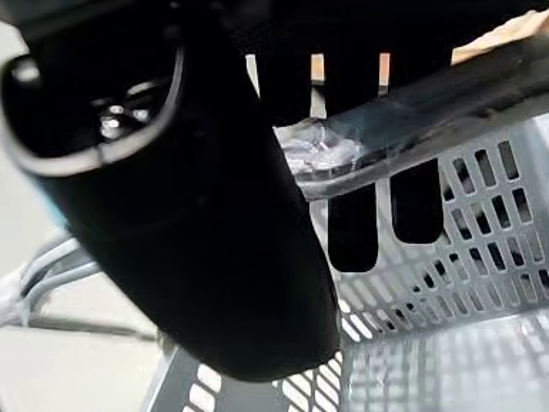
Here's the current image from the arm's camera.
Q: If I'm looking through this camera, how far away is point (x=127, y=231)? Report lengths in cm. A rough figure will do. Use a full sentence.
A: Point (x=127, y=231) sits 6 centimetres from the camera.
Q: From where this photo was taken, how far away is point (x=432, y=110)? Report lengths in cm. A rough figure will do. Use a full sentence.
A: Along the camera's viewing axis, point (x=432, y=110) is 8 centimetres out.
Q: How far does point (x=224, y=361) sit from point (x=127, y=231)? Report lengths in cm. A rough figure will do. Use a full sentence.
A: The distance separating point (x=127, y=231) and point (x=224, y=361) is roughly 4 centimetres.
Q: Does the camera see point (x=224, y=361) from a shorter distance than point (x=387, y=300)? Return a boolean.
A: true
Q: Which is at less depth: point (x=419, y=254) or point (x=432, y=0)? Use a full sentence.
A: Between point (x=419, y=254) and point (x=432, y=0), the one that comes first in depth is point (x=432, y=0).
